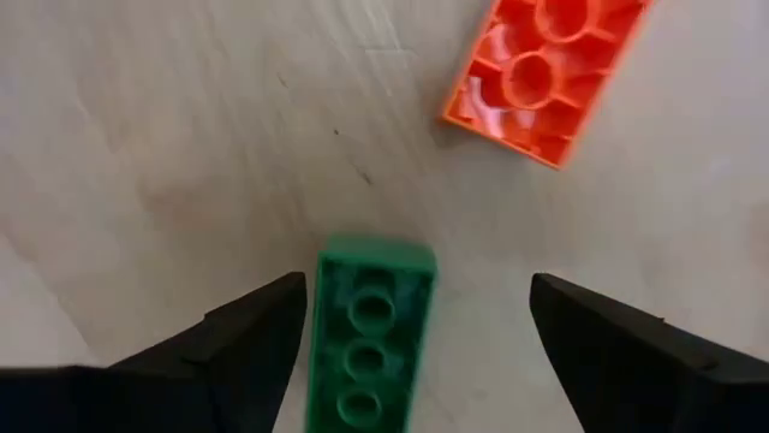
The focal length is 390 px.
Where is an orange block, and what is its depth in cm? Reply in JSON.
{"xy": [541, 75], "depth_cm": 8.6}
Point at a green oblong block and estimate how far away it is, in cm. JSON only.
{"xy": [367, 331], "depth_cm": 9.8}
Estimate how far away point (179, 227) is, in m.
0.122
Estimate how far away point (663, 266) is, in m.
0.118
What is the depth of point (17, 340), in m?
0.135
